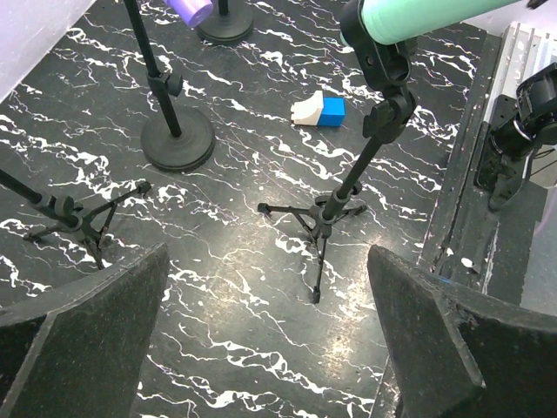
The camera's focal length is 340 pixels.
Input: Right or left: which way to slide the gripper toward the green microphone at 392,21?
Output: Right.
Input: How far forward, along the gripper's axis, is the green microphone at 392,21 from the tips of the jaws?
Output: 10.4 centimetres.
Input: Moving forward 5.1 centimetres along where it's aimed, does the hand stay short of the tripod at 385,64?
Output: Yes.
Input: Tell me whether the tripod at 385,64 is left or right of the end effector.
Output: Right.
